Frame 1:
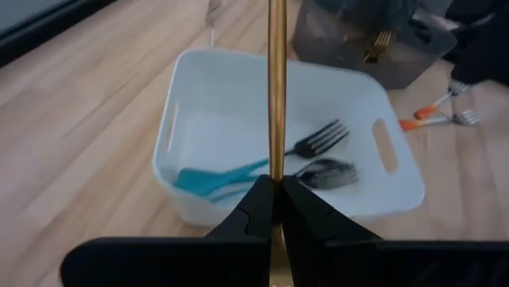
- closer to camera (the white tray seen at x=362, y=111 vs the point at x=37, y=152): The point at x=37, y=152
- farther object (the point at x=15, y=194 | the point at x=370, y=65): The point at x=370, y=65
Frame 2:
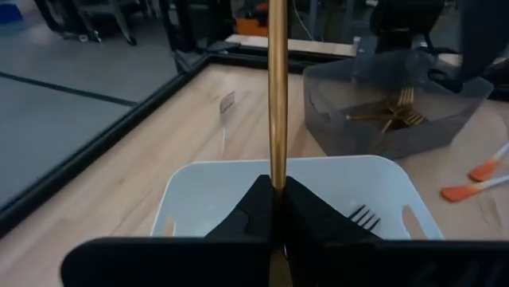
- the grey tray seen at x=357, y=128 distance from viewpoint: 0.277 metres
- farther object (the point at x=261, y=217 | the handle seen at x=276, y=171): The handle seen at x=276, y=171
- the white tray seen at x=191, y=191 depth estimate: 0.234 metres
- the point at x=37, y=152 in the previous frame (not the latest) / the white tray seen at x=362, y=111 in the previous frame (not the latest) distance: 0.310 metres
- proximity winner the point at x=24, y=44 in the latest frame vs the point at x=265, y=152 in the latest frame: The point at x=265, y=152 in the latest frame
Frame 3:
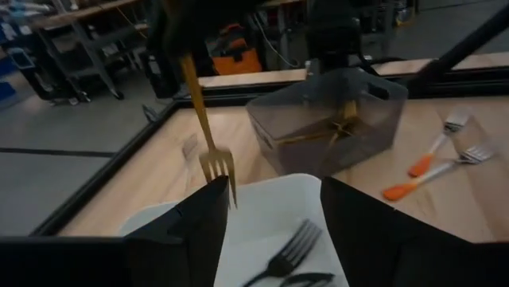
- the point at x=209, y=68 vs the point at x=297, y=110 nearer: The point at x=297, y=110
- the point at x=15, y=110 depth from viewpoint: 3.743 metres
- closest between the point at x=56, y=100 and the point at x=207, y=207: The point at x=207, y=207
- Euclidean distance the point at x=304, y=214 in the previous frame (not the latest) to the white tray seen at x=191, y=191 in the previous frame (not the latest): 0.179 metres
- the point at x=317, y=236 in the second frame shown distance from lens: 0.062 metres
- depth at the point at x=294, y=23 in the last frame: 2.770 metres
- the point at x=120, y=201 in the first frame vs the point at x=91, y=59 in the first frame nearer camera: The point at x=120, y=201 in the first frame
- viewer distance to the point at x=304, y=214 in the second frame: 0.072 metres
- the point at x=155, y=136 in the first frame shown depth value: 0.258 metres
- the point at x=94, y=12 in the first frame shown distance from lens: 0.343 metres
